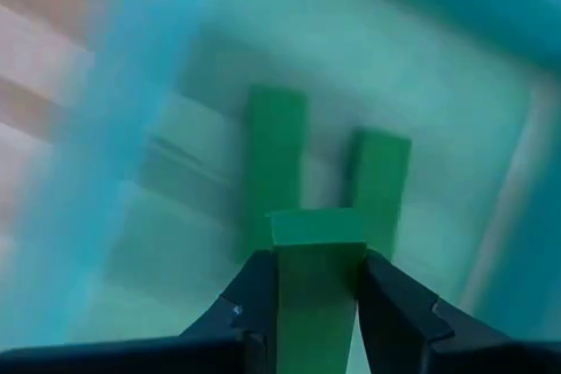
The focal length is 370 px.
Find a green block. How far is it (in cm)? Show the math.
Location: (382, 150)
Endpoints: (351, 189), (402, 197)
Apparent size = √((402 − 351)² + (197 − 189)²) = 52 px
Physical size ≈ 2.5 cm
Distance from the camera = focal length × physical size / apparent size = 370 × 2.5 / 52 = 17.8 cm
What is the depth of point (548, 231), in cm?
17.6
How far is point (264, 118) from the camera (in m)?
0.164
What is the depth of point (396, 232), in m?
0.175
